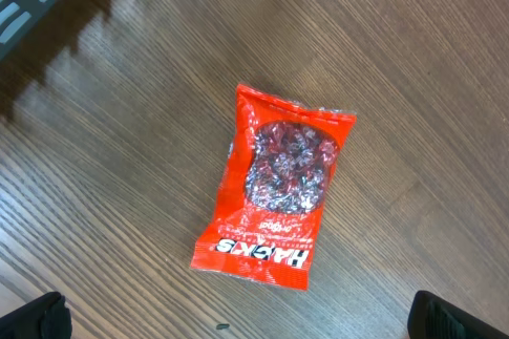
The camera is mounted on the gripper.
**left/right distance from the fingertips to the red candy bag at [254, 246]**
1.3 cm right, roughly.

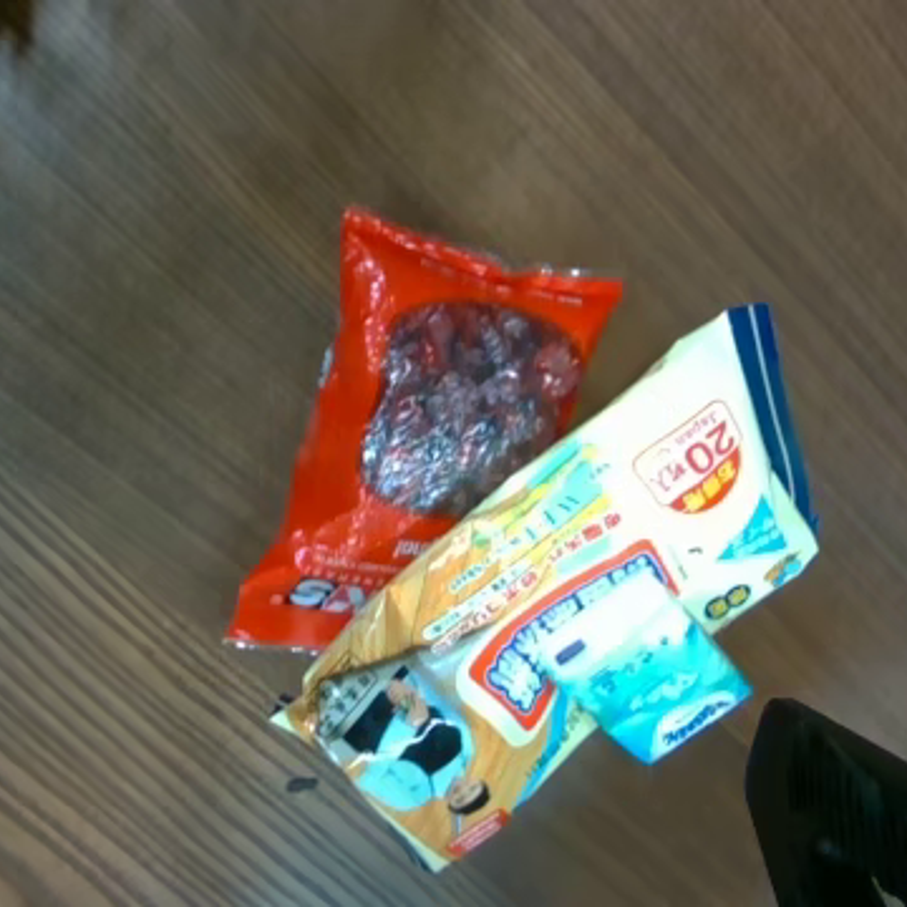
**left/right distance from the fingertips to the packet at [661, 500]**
11.1 cm right, roughly.

